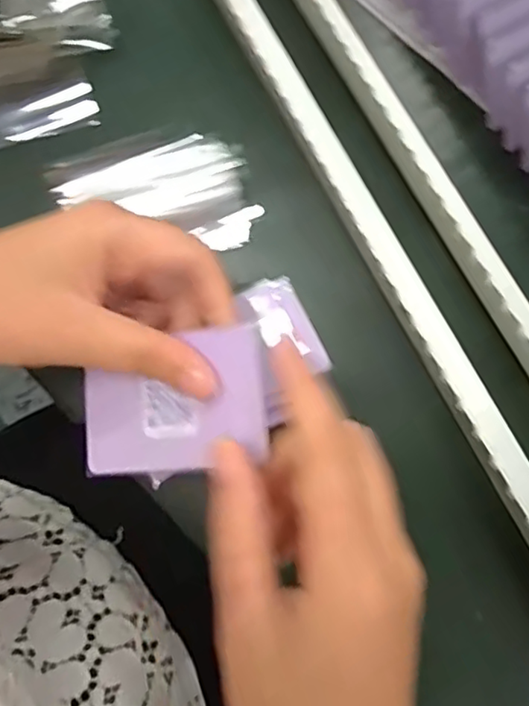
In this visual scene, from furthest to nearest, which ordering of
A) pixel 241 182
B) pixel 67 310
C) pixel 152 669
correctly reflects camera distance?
1. pixel 152 669
2. pixel 241 182
3. pixel 67 310

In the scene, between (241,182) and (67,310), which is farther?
(241,182)

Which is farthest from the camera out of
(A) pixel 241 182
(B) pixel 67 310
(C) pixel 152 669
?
(C) pixel 152 669

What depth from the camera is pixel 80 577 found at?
407 mm

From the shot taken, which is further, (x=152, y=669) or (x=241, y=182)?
(x=152, y=669)

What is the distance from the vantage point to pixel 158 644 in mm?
413

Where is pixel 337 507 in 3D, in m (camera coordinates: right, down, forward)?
(0.025, 0.045, 0.203)

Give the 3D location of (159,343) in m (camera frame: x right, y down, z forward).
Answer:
(-0.039, -0.008, 0.239)

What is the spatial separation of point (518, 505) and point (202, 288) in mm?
223

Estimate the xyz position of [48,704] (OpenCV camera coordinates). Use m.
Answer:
(-0.107, 0.171, 0.367)

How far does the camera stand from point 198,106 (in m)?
0.326

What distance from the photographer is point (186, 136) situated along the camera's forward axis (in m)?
0.325

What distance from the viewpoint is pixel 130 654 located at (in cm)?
39.9

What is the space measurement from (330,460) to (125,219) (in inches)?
4.84

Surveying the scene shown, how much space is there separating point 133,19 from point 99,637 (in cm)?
36.4

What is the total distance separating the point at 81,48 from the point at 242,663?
0.309 meters

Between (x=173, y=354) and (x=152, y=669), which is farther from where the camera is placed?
(x=152, y=669)

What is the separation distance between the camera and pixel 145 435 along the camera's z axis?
26.5 centimetres

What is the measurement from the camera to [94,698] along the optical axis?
38.0cm

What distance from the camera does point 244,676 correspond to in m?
0.213

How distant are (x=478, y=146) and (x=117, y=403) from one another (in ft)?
0.805

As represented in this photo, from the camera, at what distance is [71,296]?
23.6 centimetres

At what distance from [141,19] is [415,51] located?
171mm
